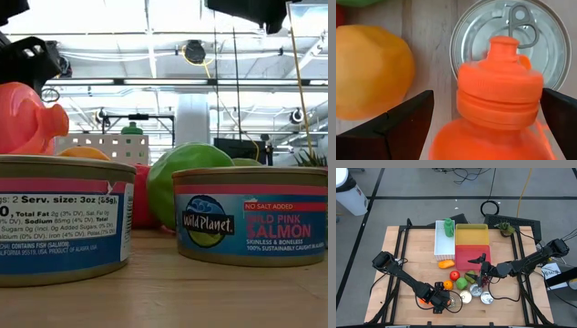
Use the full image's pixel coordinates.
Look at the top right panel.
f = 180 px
How far must the fingertips go to be at the orange located at (354, 70) (centimeters)?

7.8

